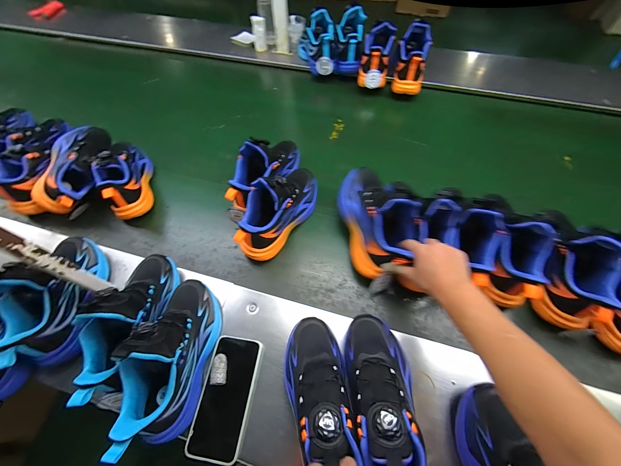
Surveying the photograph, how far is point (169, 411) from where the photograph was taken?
0.347 m

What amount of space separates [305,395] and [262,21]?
1.094m

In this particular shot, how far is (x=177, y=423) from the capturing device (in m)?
0.366

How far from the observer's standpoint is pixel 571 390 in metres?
0.232

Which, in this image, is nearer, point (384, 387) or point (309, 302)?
point (384, 387)

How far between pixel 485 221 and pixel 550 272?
146 millimetres

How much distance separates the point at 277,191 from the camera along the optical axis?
0.484m

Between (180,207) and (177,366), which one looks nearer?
(177,366)

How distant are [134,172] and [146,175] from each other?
0.178ft

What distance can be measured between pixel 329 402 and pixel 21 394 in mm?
1165

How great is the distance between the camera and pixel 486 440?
0.341 meters

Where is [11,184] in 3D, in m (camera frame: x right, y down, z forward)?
(-0.639, -0.104, 0.566)

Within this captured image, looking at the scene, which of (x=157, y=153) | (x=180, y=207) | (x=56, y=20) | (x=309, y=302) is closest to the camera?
(x=309, y=302)

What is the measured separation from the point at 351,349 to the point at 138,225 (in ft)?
1.775

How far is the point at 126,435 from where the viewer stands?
11.90 inches

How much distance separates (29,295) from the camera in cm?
42.1

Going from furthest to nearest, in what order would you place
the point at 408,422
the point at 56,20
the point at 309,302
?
the point at 56,20 → the point at 309,302 → the point at 408,422

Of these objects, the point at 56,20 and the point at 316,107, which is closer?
the point at 316,107

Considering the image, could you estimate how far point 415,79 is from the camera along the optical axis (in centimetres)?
79.6

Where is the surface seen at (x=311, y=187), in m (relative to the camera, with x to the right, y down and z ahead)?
(0.002, -0.102, 0.602)

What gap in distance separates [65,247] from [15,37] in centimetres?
105.6

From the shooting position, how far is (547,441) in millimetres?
229

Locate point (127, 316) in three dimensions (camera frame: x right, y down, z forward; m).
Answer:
(-0.246, 0.112, 0.356)
